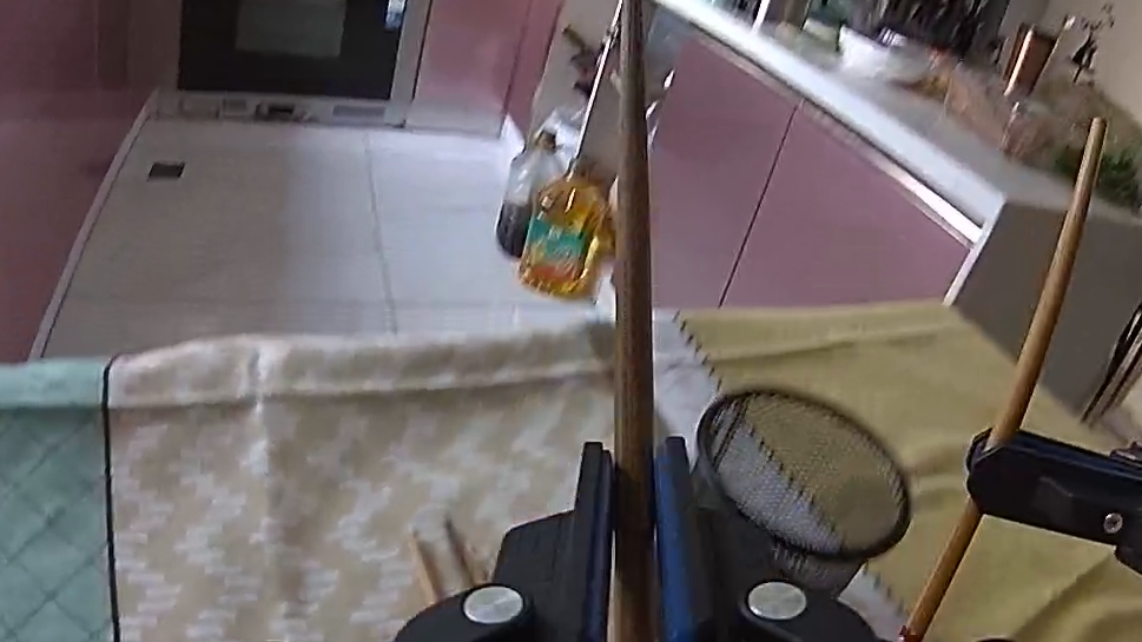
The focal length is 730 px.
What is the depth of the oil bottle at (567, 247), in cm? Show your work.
Real size ≈ 32.1 cm
Edges: (553, 297), (590, 173)
Apparent size = √((590 − 553)² + (297 − 173)²) = 129 px
Depth = focal length × real size / apparent size = 730 × 32.1 / 129 = 181.7 cm
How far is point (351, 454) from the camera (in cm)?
32.0
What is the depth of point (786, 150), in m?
1.134
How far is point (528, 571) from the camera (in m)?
0.096
